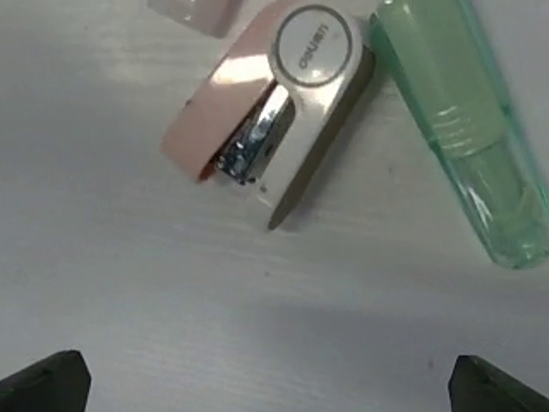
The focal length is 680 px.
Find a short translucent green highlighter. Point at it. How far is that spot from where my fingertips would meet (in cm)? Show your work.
Where the fingertips would meet: at (264, 372), depth ≈ 14.9 cm
Short translucent green highlighter: at (431, 42), depth ≈ 18.0 cm
Ahead = object depth − fingertip depth = 18.0 − 14.9 = 3.1 cm
Right of the fingertips ≈ 4.3 cm
Down from the fingertips ≈ -8.4 cm
Total distance = √(ahead² + right² + down²) = √(3.1² + 4.3² + (-8.4)²) = 9.9 cm
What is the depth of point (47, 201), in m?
0.23
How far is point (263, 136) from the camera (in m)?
0.19
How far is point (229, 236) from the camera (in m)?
0.22
